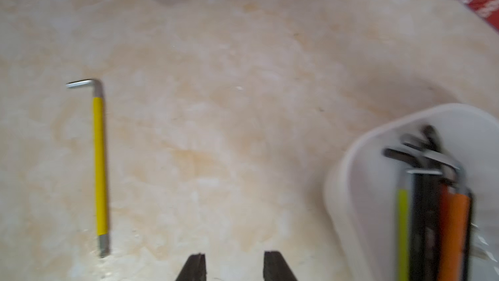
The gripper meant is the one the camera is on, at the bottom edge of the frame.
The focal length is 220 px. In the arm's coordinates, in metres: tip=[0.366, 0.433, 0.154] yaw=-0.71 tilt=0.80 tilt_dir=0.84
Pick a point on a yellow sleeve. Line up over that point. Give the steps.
Yellow sleeve: at (100, 168)
Where the gripper would land: (227, 247)
Offset right in the image ≈ -0.138 m
Offset up in the image ≈ 0.071 m
Image right, in the arm's axes = (cos(yaw), sin(yaw)) = (cos(-0.71), sin(-0.71)) = (0.758, -0.652)
Image up, in the arm's axes = (-sin(yaw), cos(yaw)) = (0.652, 0.758)
Move = offset right * image right + offset up * image up = -0.138 * (0.758, -0.652) + 0.071 * (0.652, 0.758) = (-0.058, 0.144) m
New position = tip + move = (0.366, 0.433) + (-0.058, 0.144) = (0.308, 0.577) m
Distance to move = sqrt((-0.058)^2 + 0.144^2) = 0.155 m
Already lined up (within 0.02 m)? 0.155 >= 0.02, so no
